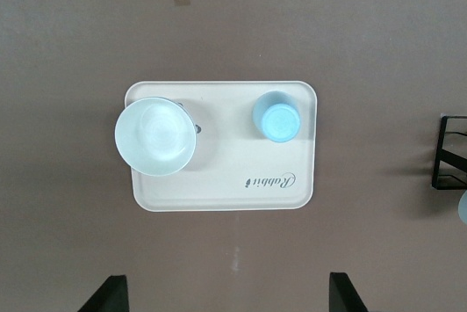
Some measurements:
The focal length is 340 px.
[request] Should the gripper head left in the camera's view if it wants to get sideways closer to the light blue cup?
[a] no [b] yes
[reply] a
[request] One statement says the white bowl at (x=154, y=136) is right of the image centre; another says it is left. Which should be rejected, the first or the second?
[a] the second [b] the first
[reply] b
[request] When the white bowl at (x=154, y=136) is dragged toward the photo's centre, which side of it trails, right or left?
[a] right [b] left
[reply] b
